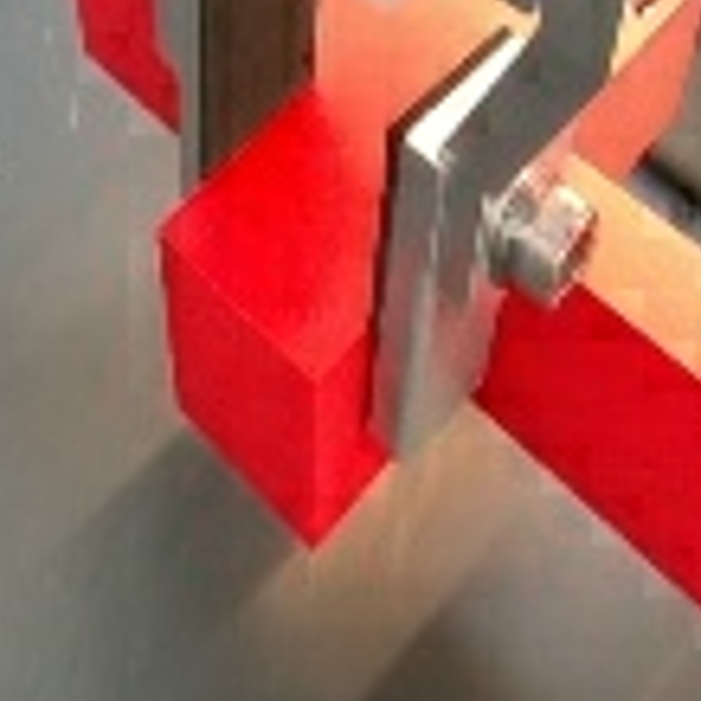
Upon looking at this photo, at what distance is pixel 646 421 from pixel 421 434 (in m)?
0.031

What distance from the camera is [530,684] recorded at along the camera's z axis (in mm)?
205

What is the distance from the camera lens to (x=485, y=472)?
0.761 feet

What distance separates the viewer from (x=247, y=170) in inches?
5.98

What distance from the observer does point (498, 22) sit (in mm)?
174

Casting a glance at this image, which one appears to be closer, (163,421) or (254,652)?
(254,652)

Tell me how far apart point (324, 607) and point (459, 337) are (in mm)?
82

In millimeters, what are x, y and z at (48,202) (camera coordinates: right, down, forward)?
(-80, -29, 265)

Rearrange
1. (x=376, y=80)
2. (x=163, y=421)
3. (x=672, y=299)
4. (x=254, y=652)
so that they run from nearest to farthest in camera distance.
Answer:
(x=672, y=299) < (x=376, y=80) < (x=254, y=652) < (x=163, y=421)

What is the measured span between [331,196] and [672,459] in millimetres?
56

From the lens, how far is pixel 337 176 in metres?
0.154

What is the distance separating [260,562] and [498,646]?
5.2cm

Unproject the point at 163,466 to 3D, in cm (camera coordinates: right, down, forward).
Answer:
(-4.2, 2.0, 22.5)

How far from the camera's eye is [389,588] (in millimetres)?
214

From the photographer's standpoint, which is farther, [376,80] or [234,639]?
[234,639]

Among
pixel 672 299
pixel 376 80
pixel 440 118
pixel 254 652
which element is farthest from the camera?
pixel 254 652

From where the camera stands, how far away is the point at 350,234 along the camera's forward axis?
0.148m

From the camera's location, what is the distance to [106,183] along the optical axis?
0.889 ft

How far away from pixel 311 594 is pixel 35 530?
6.1 cm

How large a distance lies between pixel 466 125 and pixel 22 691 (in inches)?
5.05

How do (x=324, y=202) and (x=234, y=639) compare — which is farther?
(x=234, y=639)

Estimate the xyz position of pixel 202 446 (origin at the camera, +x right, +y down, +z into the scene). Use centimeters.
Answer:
(-3.4, 1.7, 22.9)

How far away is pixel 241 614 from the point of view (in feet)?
0.680
